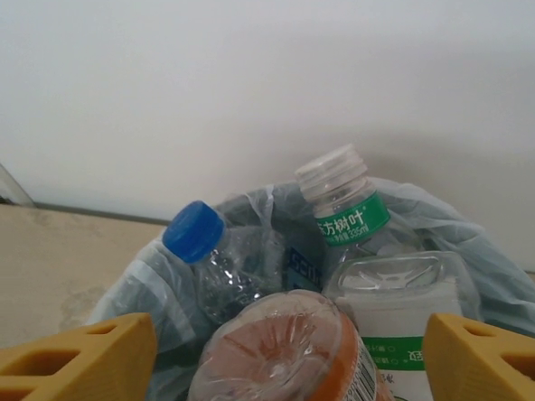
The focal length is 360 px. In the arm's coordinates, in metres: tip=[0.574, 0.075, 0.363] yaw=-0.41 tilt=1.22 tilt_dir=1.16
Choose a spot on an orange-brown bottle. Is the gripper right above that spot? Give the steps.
Orange-brown bottle: at (285, 368)
Where the gripper would land: (290, 349)
Gap right in the picture ≈ -0.001 m
Gap up in the picture ≈ -0.005 m
Picture right, in the arm's axes = (cos(yaw), sin(yaw)) = (cos(-0.41), sin(-0.41)) = (0.917, -0.399)
Picture up, in the arm's axes = (-sin(yaw), cos(yaw)) = (0.399, 0.917)
Move = gap right * picture right + gap up * picture up = -0.001 * (0.917, -0.399) + (-0.005) * (0.399, 0.917) = (-0.003, -0.004) m
New position = tip + move = (0.574, 0.075) + (-0.003, -0.004) = (0.571, 0.071) m
Length of the move = sqrt((-0.003)^2 + (-0.004)^2) = 0.005 m
Lined up (within 0.02 m)? 0.005 < 0.02, so yes
